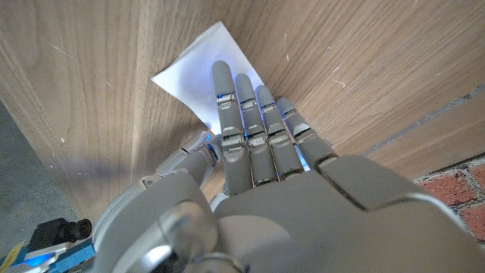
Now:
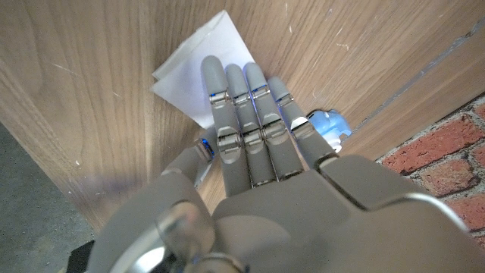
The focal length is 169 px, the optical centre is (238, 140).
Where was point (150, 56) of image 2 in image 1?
[146, 55]
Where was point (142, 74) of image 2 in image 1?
[136, 71]
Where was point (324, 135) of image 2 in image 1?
hidden
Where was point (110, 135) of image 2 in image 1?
[98, 120]
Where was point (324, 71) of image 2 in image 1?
[319, 103]
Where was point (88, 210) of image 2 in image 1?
[68, 187]
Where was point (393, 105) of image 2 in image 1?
[387, 148]
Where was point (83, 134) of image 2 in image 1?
[72, 114]
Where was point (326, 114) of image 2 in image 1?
hidden
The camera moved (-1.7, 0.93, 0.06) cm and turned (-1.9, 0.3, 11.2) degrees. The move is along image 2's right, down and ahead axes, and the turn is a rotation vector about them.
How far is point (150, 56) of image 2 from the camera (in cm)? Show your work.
Same point in image 1: (146, 55)
Lens distortion: small, but non-square pixels can throw off triangulation
Depth by eye ≈ 13.4 cm
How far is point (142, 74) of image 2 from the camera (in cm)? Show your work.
Same point in image 1: (136, 71)
Lens distortion: small, but non-square pixels can throw off triangulation
Depth by eye ≈ 14.3 cm
